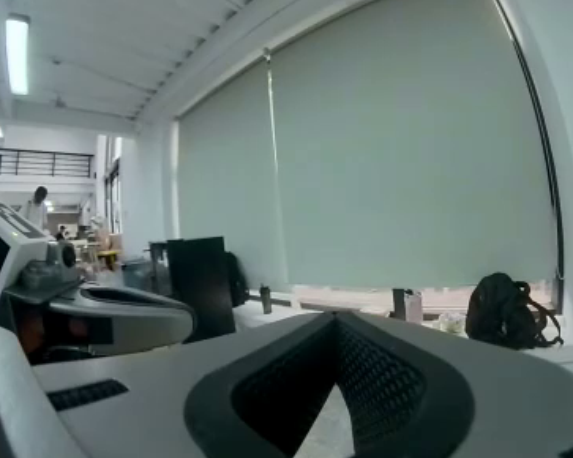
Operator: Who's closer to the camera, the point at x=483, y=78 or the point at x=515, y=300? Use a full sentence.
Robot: In the comparison between the point at x=483, y=78 and the point at x=515, y=300, the closer to the camera is the point at x=515, y=300.
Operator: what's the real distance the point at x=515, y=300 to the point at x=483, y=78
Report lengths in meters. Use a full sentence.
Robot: The point at x=515, y=300 and the point at x=483, y=78 sit about 1.12 m from each other.
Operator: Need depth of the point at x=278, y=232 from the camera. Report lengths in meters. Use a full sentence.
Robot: The camera is separated from the point at x=278, y=232 by 1.85 m.
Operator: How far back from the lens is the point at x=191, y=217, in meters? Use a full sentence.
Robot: In this image, the depth of the point at x=191, y=217 is roughly 2.71 m.
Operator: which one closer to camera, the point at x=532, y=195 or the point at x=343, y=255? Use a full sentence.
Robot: Of the point at x=532, y=195 and the point at x=343, y=255, the lower depth value goes to the point at x=532, y=195.
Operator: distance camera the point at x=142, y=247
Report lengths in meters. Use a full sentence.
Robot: Seen from the camera, the point at x=142, y=247 lies at a depth of 3.24 m.
